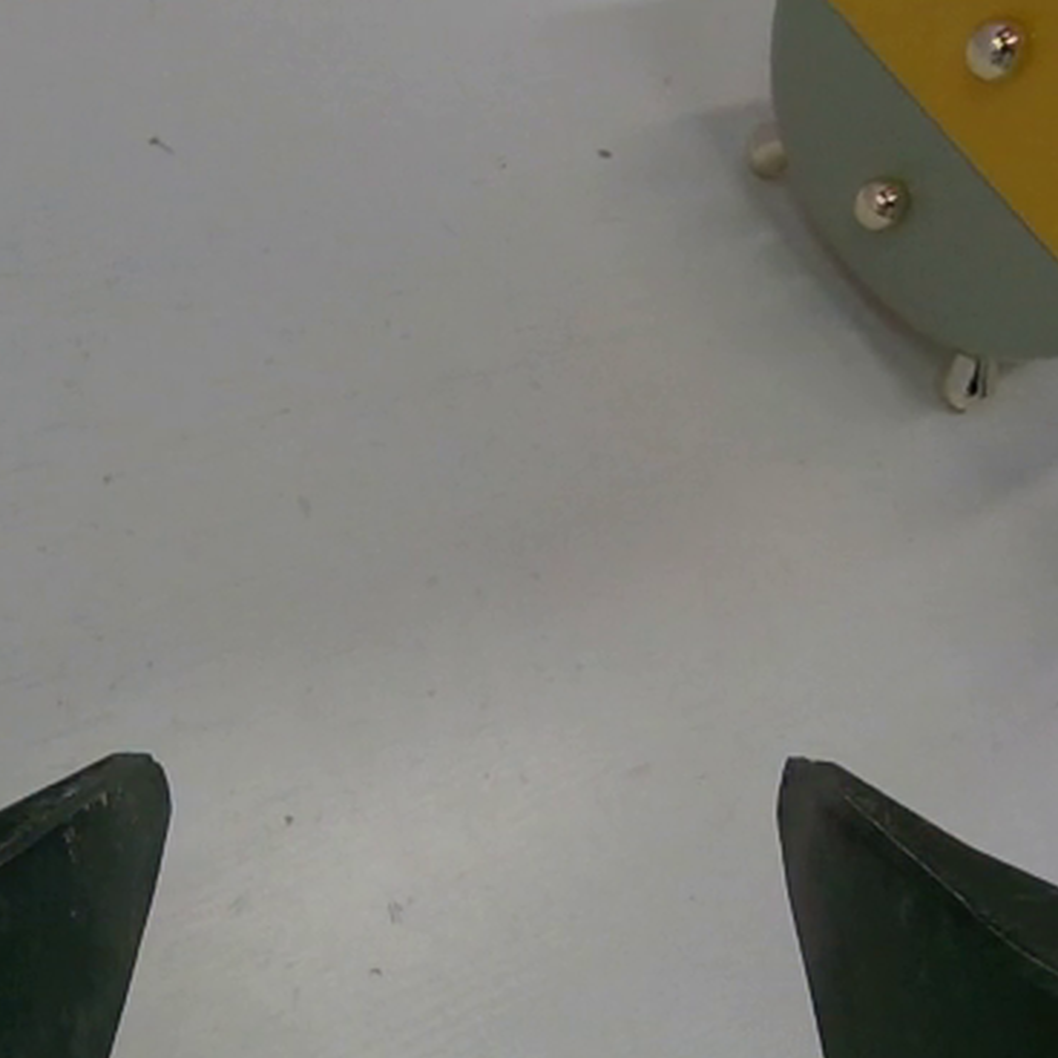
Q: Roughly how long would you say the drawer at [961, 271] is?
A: approx. 0.18 metres
